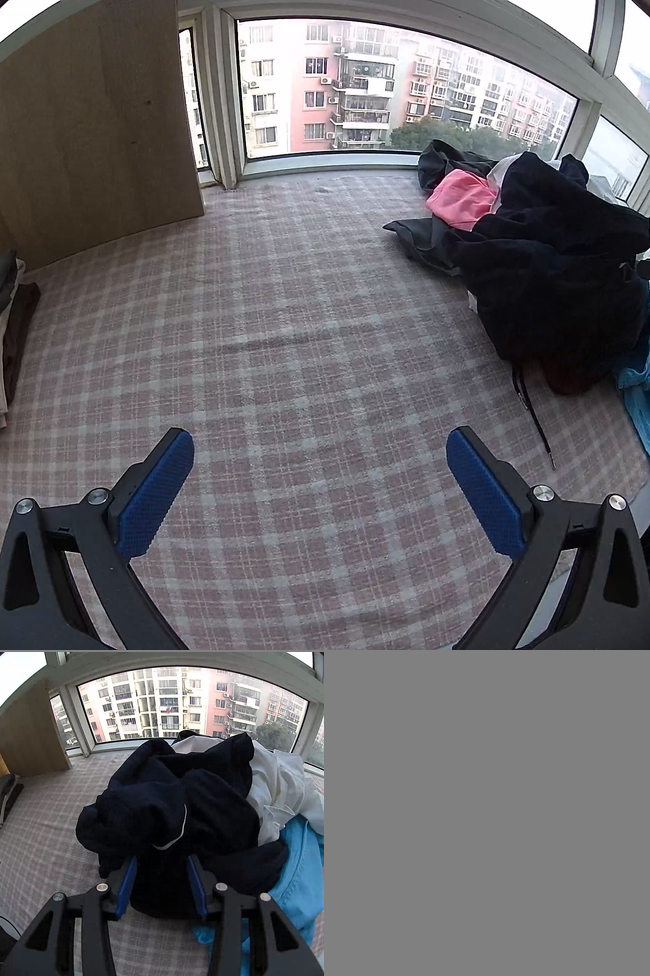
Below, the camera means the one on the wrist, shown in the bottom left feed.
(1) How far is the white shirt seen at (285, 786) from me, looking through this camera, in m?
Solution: 0.19 meters.
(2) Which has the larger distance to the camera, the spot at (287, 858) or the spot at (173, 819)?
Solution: The spot at (287, 858).
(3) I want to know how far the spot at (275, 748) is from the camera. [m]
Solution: 0.43 meters.
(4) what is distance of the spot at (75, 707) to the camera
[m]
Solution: 0.37 meters.
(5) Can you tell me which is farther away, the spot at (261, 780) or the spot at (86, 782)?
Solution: The spot at (86, 782).
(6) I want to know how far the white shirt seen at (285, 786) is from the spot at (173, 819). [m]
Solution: 0.21 meters.
